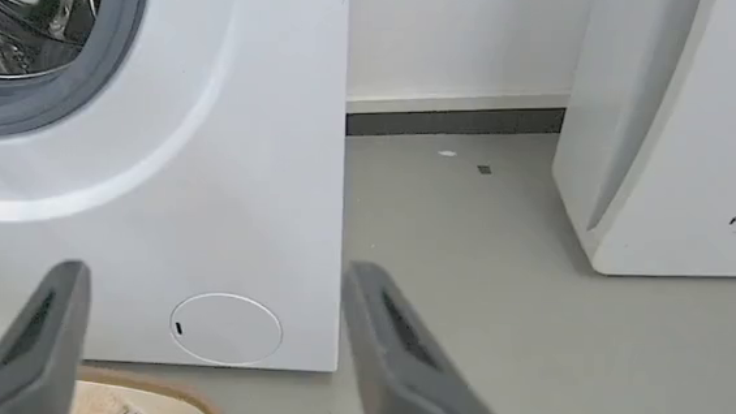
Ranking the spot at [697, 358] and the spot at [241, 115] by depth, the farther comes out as the spot at [697, 358].
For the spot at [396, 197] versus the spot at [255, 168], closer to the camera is the spot at [255, 168].
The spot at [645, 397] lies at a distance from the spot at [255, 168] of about 0.473 m.
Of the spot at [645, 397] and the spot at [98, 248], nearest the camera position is the spot at [98, 248].
